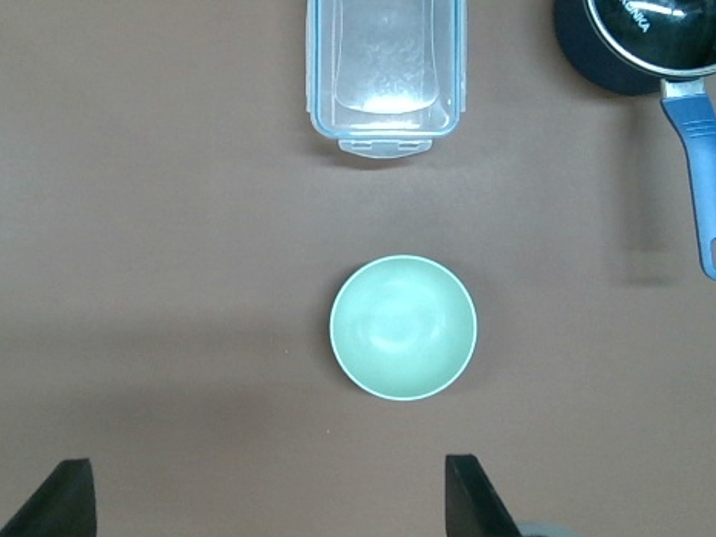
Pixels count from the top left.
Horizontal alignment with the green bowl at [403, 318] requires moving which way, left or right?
Right.
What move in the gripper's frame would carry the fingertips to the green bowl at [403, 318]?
10.6 cm right, then 5.4 cm down, then 41.2 cm forward.
